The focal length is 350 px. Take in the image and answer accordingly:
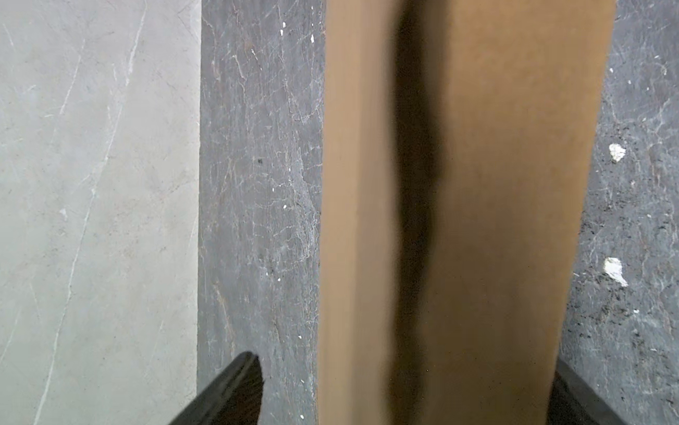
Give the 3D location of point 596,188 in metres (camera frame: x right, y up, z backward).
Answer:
(0.123, 0.010, -0.151)

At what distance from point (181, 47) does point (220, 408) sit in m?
0.544

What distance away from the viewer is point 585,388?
7.3 centimetres

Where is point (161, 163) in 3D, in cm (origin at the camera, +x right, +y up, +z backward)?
(-24.5, 6.8, -53.5)

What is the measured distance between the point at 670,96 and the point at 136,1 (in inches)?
22.77

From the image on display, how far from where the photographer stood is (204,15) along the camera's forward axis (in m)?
0.485

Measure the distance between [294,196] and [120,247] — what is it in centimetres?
30.5

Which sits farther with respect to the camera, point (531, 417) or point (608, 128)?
point (608, 128)

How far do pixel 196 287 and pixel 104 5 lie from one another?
370 mm

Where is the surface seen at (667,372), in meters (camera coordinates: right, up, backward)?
(0.143, -0.066, -0.140)

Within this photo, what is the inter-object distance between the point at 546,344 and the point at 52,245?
562 millimetres

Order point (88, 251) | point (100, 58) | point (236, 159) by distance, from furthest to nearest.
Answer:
point (88, 251)
point (100, 58)
point (236, 159)

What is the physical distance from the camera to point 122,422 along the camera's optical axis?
0.570 m

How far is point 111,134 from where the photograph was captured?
49.5 centimetres

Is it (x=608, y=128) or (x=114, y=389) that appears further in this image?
(x=114, y=389)

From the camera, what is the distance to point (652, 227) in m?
0.136

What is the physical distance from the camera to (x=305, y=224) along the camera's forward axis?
341 millimetres

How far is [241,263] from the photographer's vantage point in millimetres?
449

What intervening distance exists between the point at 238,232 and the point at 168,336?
0.780ft

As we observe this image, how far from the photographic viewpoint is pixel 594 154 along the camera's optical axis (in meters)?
0.150

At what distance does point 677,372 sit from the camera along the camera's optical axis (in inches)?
5.39

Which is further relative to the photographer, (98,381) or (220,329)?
(98,381)

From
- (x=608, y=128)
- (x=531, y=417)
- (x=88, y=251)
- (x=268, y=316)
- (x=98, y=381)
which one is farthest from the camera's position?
(x=98, y=381)
